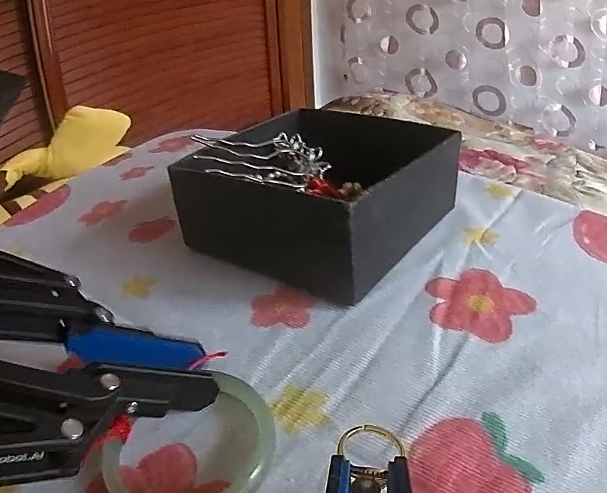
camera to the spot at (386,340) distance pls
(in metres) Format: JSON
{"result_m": 0.202}

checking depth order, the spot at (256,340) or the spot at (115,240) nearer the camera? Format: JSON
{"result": "spot at (256,340)"}

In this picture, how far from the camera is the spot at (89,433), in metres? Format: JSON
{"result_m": 0.124}

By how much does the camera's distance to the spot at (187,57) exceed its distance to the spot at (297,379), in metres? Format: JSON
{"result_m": 0.900}

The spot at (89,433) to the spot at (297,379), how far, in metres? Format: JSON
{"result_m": 0.092}

